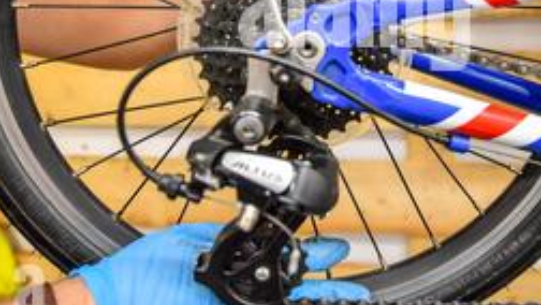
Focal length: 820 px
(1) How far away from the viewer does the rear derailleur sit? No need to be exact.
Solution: Roughly 49 cm from the viewpoint.
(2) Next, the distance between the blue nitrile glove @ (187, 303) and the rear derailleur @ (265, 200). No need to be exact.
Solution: That's roughly 10 cm.
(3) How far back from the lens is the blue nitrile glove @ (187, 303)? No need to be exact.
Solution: The camera is 53 cm from the blue nitrile glove @ (187, 303).
